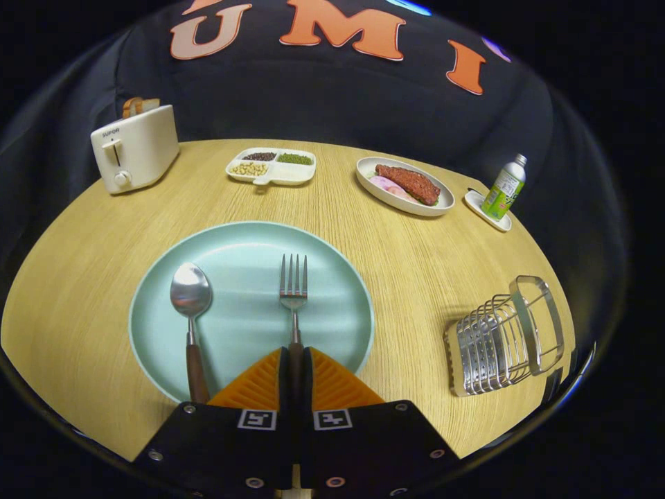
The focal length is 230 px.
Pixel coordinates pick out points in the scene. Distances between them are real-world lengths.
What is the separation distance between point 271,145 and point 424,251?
468 millimetres

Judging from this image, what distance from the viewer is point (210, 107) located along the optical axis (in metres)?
0.478

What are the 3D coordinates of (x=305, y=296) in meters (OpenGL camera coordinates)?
(-0.022, -0.047, -0.191)

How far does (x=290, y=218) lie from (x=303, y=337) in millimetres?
177

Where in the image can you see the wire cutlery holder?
[502,339]

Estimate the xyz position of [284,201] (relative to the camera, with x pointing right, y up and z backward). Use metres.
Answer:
(-0.067, 0.080, -0.315)

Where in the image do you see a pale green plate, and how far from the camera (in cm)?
(332,277), 21.4 cm

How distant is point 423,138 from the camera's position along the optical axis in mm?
597

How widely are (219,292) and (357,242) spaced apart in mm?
168

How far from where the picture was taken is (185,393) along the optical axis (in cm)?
10.2

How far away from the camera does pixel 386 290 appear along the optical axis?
227 millimetres

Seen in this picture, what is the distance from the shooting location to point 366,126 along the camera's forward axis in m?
0.571

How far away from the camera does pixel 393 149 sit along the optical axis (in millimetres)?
630

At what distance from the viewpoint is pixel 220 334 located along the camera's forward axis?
0.152 metres

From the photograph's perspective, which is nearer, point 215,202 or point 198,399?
point 198,399

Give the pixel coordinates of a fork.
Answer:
(293, 291)

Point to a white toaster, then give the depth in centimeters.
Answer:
(135, 147), 22.5 centimeters

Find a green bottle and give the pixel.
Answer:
[504, 187]

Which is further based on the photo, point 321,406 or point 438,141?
point 438,141

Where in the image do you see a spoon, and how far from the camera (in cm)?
[190, 305], 15.6 cm

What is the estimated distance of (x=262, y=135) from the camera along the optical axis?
1.892ft

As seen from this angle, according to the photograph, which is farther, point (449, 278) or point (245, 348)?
point (449, 278)

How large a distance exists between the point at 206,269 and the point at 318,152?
1.431ft
